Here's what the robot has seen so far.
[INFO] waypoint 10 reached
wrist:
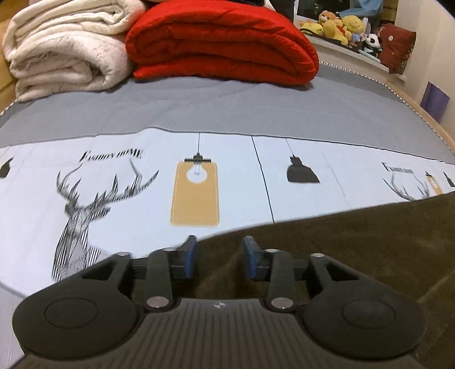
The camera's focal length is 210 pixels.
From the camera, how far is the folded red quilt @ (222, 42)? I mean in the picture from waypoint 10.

19.2 inches

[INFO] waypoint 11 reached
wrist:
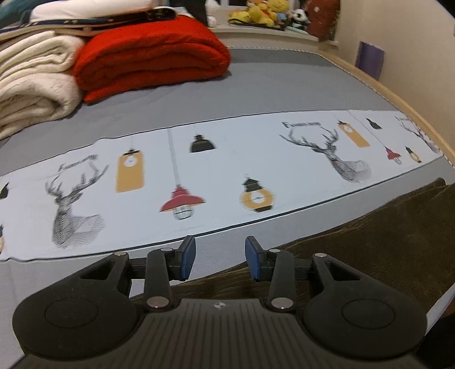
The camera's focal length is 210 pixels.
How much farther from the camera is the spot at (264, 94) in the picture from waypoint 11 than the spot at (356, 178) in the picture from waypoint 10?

13.4 inches

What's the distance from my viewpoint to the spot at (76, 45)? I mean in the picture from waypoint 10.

15.4 inches

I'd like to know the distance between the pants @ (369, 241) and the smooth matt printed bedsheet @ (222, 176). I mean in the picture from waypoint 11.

12.0 inches

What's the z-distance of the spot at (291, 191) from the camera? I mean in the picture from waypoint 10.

11.9 inches

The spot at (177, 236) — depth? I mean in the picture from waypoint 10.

9.4 inches

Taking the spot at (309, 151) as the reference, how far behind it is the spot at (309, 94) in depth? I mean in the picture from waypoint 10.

8.6 inches

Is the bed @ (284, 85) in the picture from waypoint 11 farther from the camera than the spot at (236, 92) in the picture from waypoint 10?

yep

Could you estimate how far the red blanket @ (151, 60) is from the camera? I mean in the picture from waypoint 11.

24.2 inches

